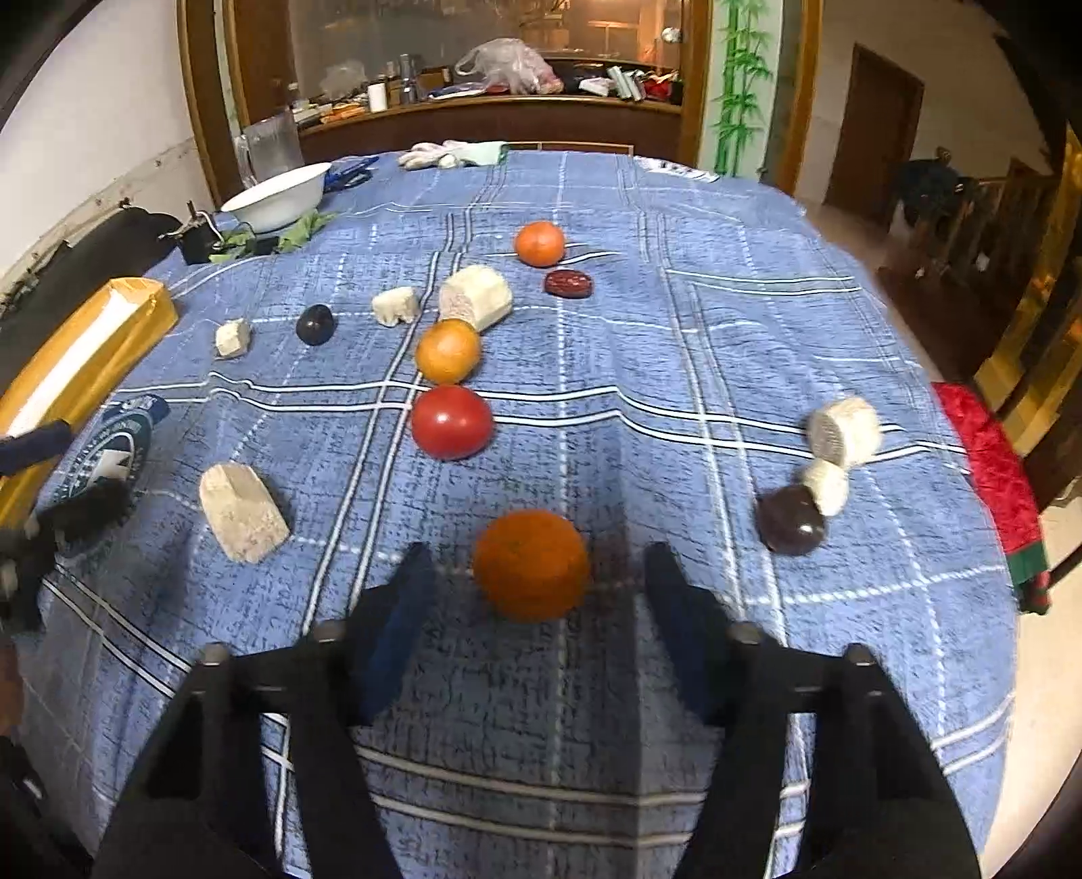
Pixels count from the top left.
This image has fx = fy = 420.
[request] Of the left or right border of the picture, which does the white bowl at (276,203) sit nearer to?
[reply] left
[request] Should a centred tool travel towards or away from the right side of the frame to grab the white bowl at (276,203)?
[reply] away from
